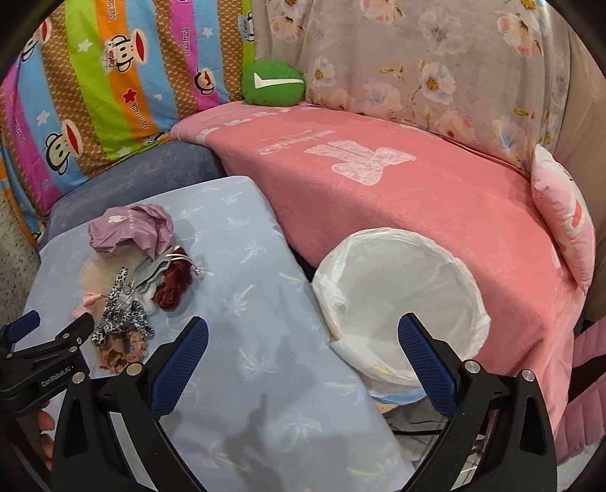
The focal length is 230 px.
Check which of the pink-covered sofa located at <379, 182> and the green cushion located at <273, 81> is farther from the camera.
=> green cushion
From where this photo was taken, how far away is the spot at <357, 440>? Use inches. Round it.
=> 7
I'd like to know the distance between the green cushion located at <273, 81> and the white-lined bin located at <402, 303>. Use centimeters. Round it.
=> 121
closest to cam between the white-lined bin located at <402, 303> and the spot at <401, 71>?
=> white-lined bin located at <402, 303>
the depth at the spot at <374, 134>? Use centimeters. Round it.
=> 70
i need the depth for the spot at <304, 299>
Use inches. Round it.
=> 12
